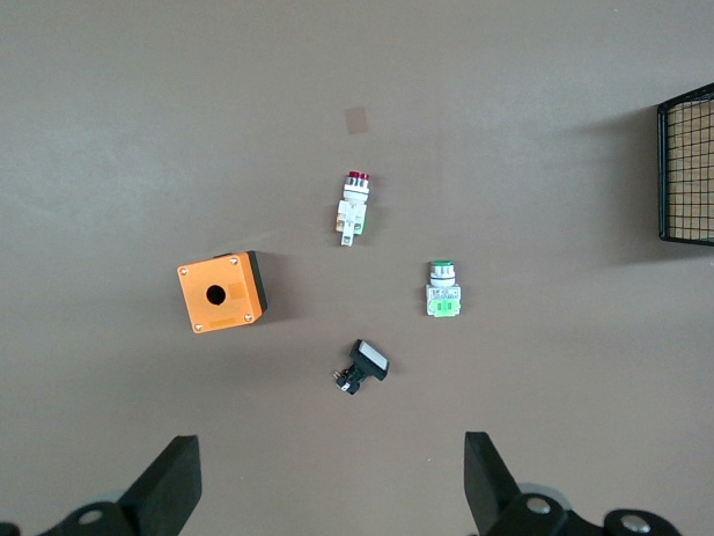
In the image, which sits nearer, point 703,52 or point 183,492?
point 183,492

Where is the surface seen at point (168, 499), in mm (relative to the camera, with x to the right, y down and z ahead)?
(-53, 65, 125)

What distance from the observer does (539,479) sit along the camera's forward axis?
0.576 metres

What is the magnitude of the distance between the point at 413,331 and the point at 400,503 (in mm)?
237

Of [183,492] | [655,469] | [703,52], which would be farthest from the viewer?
[655,469]

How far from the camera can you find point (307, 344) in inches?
22.19

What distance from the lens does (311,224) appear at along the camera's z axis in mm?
542

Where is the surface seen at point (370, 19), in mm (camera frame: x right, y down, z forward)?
(16, -281, 507)

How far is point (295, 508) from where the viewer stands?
1.961 ft

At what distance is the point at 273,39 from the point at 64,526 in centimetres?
52.3

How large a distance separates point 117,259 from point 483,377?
1.575 ft

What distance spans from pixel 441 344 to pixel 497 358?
0.072 metres

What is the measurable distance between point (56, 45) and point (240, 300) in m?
0.369

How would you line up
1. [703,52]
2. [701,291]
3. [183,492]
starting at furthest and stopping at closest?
[701,291] > [703,52] > [183,492]

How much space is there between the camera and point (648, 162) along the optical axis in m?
0.515

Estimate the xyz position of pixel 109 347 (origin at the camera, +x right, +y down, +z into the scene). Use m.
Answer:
(-0.318, 0.103, 0.575)

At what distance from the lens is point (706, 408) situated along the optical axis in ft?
1.812

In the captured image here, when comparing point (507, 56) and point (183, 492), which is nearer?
point (183, 492)

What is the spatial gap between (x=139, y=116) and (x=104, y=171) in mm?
80

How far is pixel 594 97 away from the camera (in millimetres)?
508

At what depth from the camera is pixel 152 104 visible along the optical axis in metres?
0.530

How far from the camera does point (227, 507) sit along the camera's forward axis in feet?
1.974

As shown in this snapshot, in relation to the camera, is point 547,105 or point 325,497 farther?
point 325,497
